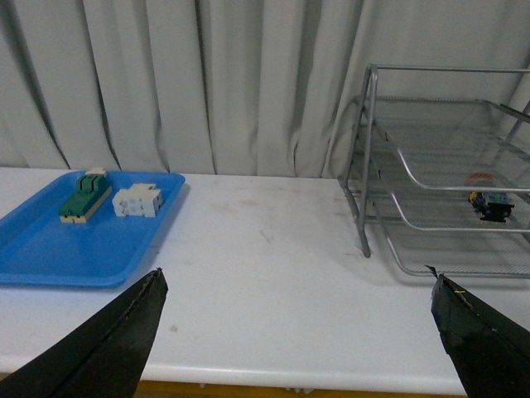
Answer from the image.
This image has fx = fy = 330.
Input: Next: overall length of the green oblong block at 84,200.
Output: Roughly 11.9 centimeters at its longest.
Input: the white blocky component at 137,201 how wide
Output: About 8.6 centimeters, judging by the image.
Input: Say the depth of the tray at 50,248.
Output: The depth is 52.4 centimeters.
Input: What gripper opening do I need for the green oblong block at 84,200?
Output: I'd put it at 5.4 centimeters.
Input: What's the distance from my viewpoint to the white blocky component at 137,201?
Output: That's 57.6 centimeters.
